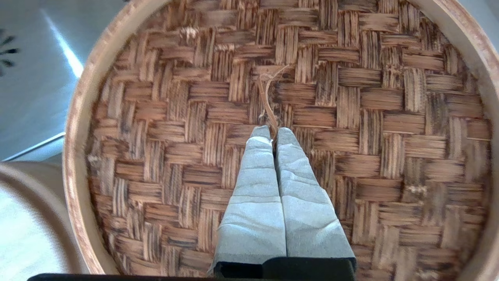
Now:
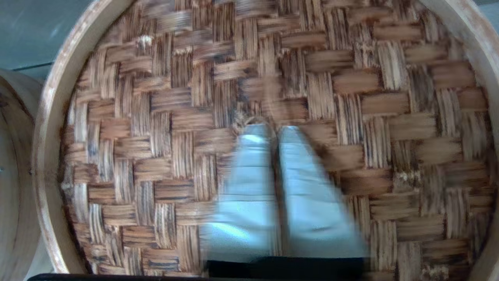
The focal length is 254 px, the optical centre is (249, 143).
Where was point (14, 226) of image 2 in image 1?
out of view
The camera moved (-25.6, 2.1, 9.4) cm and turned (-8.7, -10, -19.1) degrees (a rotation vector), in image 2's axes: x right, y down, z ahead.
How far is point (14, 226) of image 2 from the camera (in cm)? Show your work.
Match in image 1: out of view, so can't triangulate
Depth ≈ 21.2 cm
